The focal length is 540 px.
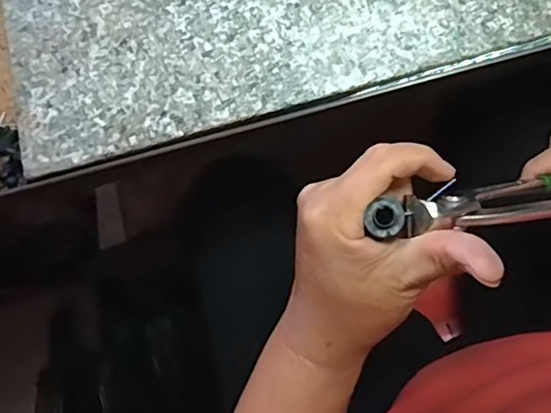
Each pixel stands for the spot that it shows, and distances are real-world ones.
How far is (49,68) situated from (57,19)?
0.104 ft

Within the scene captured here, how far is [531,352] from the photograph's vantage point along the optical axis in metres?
0.374

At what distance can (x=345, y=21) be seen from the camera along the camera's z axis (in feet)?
1.029

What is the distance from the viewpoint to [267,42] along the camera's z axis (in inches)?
12.47

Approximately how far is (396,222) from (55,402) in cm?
106.1

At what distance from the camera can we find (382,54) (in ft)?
1.013

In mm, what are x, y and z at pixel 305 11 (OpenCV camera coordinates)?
(18, -120, 317)

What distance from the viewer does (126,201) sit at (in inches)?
38.02

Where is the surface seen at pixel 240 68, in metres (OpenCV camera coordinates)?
(-0.021, -0.084, 0.317)

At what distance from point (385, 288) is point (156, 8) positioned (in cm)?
21.4

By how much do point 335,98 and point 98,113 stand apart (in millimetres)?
139

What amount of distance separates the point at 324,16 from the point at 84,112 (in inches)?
6.01

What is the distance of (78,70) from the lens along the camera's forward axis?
327 millimetres

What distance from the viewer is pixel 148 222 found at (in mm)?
982

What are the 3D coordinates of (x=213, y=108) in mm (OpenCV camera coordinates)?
(-35, -59, 316)

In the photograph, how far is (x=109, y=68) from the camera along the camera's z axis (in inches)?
12.80

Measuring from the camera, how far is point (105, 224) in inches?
38.18

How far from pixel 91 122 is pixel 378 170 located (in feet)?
0.576
